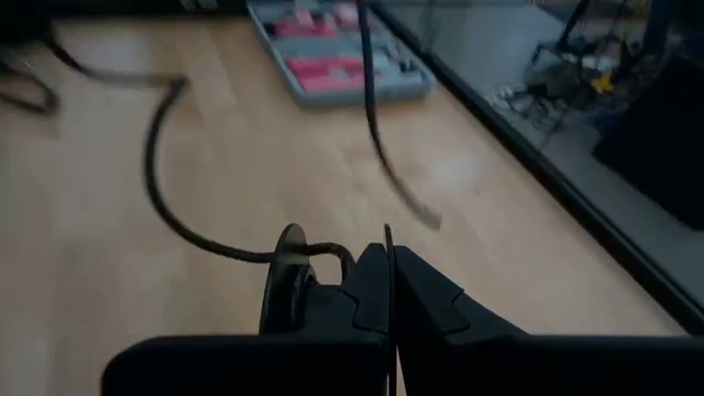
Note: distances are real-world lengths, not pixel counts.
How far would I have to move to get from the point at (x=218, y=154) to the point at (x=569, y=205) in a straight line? 0.385 metres
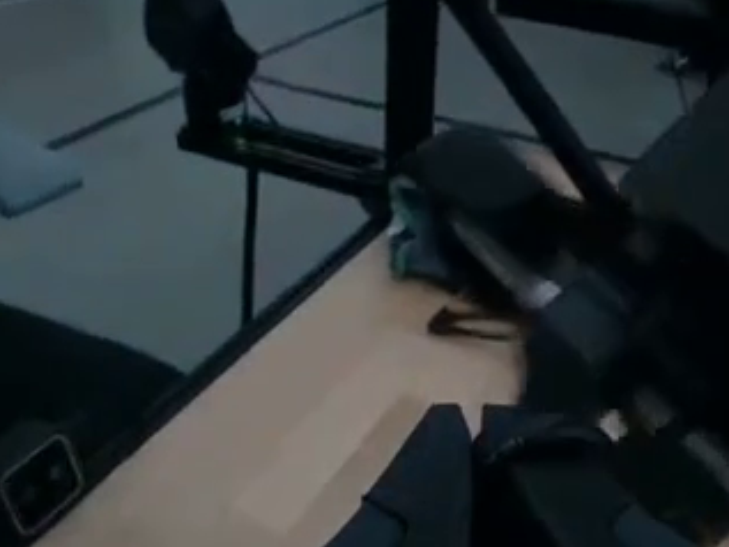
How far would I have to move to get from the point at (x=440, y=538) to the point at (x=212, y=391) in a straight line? 0.468 metres
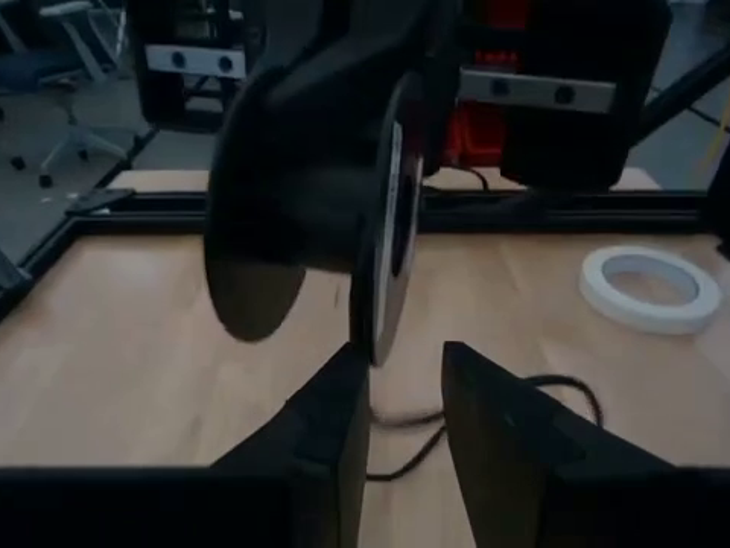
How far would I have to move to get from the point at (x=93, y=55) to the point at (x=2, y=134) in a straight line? 1.140 metres
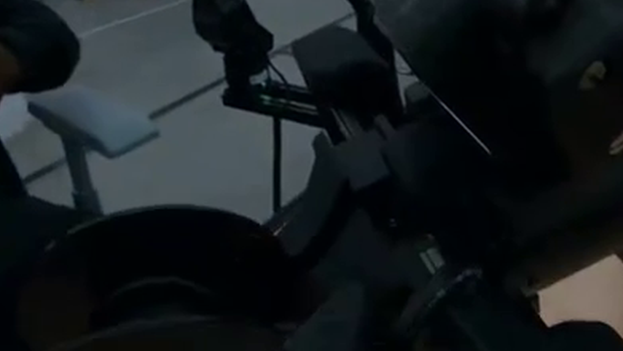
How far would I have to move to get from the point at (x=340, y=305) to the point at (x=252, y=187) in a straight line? 2.007 metres
